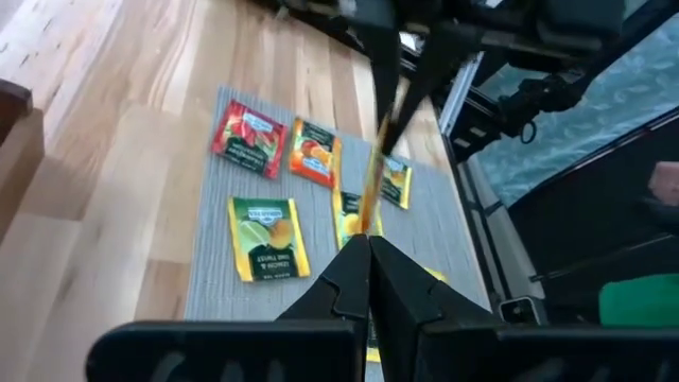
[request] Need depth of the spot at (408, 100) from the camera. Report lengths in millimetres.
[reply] 207 millimetres.
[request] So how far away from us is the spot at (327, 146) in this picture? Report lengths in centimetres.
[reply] 41.2 centimetres.
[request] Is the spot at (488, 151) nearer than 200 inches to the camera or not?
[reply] Yes.
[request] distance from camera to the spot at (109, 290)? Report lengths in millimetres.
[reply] 224 millimetres.
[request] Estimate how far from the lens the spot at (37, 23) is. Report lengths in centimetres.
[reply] 28.2 centimetres.
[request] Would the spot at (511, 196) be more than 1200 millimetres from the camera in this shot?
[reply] Yes.
